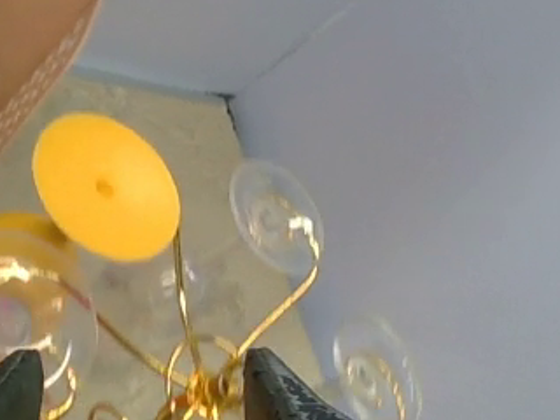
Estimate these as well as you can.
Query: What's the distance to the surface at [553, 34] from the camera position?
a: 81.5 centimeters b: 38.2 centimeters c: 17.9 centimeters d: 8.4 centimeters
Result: a
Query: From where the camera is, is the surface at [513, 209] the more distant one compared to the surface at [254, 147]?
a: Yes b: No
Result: b
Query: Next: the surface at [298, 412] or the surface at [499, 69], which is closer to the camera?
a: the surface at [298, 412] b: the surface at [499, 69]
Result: a
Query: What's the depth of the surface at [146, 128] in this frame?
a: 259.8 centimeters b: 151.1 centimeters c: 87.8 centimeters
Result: c
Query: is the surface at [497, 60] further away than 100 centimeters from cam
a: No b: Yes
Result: a
